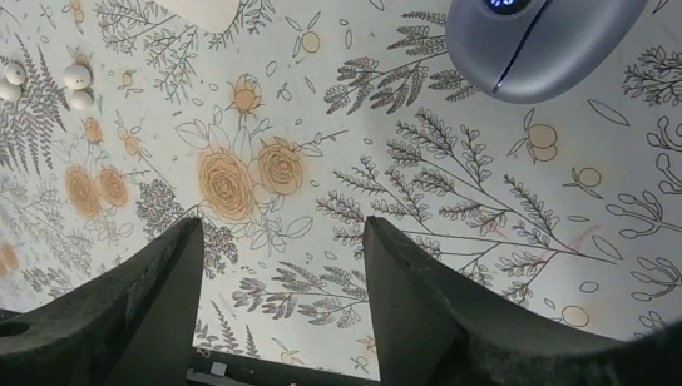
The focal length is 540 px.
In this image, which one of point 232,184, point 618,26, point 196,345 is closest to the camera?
point 618,26

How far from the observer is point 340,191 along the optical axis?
0.25 metres

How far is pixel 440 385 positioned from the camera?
0.257 ft

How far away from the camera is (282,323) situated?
302mm

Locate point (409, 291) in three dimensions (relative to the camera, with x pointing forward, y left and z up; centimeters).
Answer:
(9.6, -1.1, -1.7)

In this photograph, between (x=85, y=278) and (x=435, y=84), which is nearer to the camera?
(x=435, y=84)

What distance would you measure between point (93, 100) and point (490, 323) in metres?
0.31

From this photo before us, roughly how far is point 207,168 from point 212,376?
15.9 cm

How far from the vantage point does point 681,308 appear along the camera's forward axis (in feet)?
0.63

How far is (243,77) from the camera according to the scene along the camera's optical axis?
254 millimetres

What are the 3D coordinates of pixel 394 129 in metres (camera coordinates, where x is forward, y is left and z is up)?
(0.222, -0.021, 0.026)

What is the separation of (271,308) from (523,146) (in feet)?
0.55

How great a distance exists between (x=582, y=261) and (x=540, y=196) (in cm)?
2.7

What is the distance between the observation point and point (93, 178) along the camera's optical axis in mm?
355

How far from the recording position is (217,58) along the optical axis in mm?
258

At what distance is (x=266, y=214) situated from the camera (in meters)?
0.28

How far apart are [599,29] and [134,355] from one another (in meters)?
0.14

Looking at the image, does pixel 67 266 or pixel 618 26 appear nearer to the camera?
pixel 618 26

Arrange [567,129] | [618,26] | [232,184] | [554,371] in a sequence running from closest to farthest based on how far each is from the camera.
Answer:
[554,371]
[618,26]
[567,129]
[232,184]

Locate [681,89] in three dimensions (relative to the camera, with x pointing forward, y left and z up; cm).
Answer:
(16.8, -10.0, 3.1)

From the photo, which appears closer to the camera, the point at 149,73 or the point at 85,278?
the point at 149,73

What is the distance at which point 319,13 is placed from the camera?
22.1cm

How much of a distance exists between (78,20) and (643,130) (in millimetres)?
295
